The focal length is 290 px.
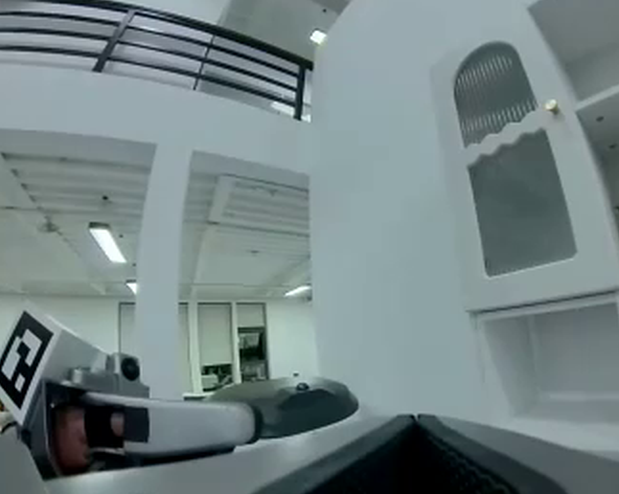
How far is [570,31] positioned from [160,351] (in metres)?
1.984

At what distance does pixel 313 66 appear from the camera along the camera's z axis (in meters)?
2.546

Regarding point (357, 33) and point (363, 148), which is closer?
point (363, 148)

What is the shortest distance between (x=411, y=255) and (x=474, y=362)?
1.504 feet

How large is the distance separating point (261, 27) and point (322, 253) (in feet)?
10.595

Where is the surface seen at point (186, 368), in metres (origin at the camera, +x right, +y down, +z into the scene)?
(-2.461, 2.228, 5.542)

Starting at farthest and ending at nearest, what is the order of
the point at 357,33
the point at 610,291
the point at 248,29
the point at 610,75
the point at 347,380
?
the point at 248,29
the point at 357,33
the point at 347,380
the point at 610,75
the point at 610,291

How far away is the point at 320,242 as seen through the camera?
1.798 meters

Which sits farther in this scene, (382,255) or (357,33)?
(357,33)

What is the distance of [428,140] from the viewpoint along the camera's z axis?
1002 millimetres

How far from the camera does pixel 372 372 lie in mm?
1196

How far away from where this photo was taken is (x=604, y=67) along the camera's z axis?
16.45 inches

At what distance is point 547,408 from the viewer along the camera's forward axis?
1.424 feet

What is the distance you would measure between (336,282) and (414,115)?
91.1 centimetres

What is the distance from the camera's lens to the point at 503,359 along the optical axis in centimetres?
47.4

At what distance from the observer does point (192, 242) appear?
3479mm

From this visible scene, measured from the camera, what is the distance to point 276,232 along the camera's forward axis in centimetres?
328.4

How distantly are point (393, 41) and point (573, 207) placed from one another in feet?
4.669

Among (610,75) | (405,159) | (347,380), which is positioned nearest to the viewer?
(610,75)

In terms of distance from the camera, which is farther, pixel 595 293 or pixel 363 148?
pixel 363 148

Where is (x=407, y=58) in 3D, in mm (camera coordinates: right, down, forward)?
(386, -889, 1192)

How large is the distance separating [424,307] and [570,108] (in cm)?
76.1

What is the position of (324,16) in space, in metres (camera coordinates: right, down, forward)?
(-0.019, -2.770, 3.160)
